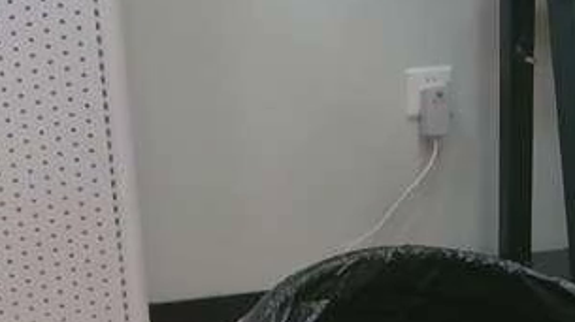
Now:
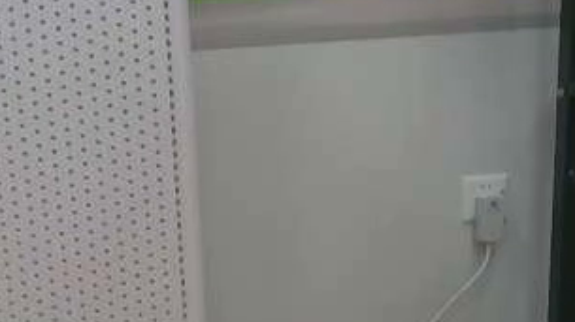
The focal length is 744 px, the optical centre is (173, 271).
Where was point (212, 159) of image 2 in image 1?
[143, 53]
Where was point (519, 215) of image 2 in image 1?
[465, 110]
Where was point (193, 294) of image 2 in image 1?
[118, 146]
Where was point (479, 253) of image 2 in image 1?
[426, 148]
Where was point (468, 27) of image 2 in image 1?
out of view
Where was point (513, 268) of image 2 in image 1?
[462, 166]
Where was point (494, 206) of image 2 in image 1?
[440, 97]
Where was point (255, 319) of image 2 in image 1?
[196, 228]
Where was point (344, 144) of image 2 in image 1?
[282, 36]
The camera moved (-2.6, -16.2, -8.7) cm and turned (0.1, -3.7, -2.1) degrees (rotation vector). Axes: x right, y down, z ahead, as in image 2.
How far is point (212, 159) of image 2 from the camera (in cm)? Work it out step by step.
In image 1: (143, 53)
Lens distortion: small
Corrected for the turn = (143, 53) rotated by (-0.1, 3.7, 2.1) degrees = (199, 54)
Shift in y = 54 − 159 = -105 px
Pixels from centre = 54 − 271 = -217 px
Depth = (focal length × move down − pixels from centre × move ahead) / shift = (744 × (-16.2) − (-217) × (-8.7)) / (-105) = (-12052.8 − 1887.9) / (-105) = -13940.7 / (-105) = 132.8 cm
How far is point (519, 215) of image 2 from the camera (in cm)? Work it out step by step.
In image 1: (465, 110)
Lens distortion: small
Corrected for the turn = (465, 110) rotated by (-0.1, 3.7, 2.1) degrees = (528, 119)
Shift in y = 119 − 215 = -96 px
Pixels from centre = 119 − 271 = -152 px
Depth = (focal length × move down − pixels from centre × move ahead) / shift = (744 × (-16.2) − (-152) × (-8.7)) / (-96) = (-12052.8 − 1322.4) / (-96) = -13375.2 / (-96) = 139.3 cm
